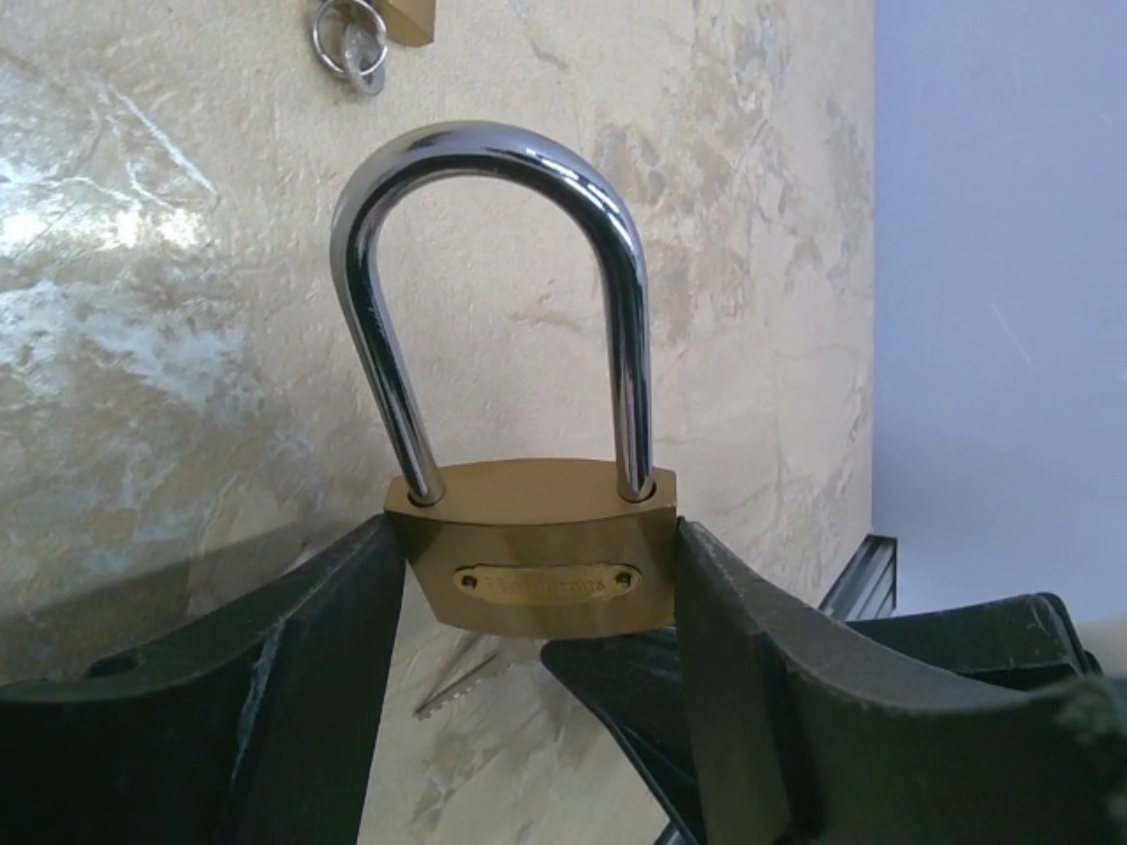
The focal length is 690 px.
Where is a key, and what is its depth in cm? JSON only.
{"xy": [511, 652], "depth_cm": 21.2}
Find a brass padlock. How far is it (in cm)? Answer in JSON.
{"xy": [541, 546], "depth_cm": 13.0}
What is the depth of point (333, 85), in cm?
14.9
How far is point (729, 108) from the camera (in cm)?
31.3
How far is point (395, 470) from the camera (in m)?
0.171
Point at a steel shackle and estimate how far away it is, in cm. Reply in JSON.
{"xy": [444, 150], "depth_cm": 9.0}
